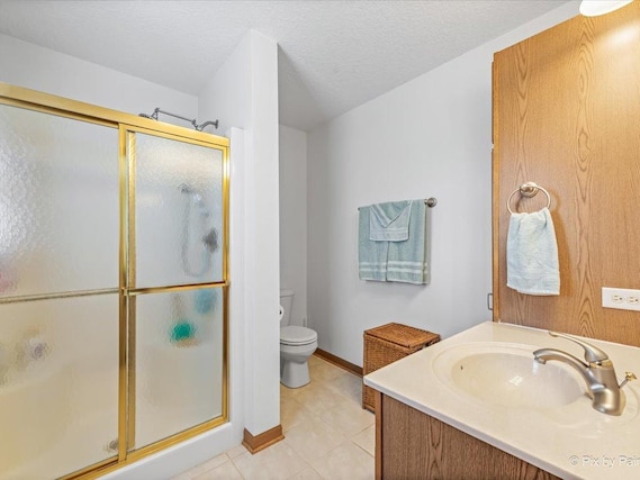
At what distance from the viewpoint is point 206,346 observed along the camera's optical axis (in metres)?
1.66

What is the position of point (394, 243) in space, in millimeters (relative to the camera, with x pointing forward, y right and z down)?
(2283, 568, 27)

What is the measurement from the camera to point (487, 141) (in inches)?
72.3

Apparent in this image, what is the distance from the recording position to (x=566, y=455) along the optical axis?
572 mm

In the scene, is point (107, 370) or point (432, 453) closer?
point (432, 453)

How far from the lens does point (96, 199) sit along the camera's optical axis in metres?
1.34

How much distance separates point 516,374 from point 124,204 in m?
1.80

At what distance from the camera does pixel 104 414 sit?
4.46 ft

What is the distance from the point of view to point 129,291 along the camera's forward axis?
1418mm

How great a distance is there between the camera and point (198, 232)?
1626 mm

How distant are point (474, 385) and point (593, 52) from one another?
1409mm

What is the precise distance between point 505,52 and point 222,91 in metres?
1.68

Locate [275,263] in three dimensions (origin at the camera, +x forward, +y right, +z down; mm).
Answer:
(1764, -272, 142)

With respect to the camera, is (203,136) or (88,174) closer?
(88,174)

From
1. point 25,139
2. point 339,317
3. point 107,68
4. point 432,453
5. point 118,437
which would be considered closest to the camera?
point 432,453

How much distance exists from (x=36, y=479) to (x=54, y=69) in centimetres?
224

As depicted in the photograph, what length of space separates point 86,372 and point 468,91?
2.62 meters

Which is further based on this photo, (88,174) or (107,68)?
(107,68)

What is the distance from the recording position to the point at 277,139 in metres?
1.79

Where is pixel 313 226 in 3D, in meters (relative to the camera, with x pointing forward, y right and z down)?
(3.19, -0.08, -0.14)

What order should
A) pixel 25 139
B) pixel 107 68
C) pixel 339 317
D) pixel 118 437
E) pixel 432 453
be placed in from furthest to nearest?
pixel 339 317 → pixel 107 68 → pixel 118 437 → pixel 25 139 → pixel 432 453

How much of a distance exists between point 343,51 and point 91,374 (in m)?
2.25

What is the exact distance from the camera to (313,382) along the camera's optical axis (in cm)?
248
